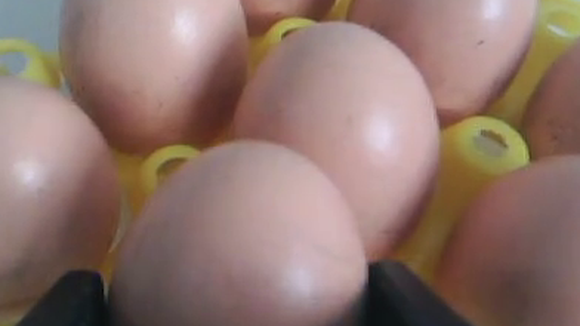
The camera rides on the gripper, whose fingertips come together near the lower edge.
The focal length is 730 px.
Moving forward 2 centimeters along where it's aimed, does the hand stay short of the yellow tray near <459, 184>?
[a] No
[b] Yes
[b] Yes
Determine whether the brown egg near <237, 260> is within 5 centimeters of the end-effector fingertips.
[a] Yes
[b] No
[a] Yes
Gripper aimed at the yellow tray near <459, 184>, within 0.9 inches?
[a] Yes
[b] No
[b] No
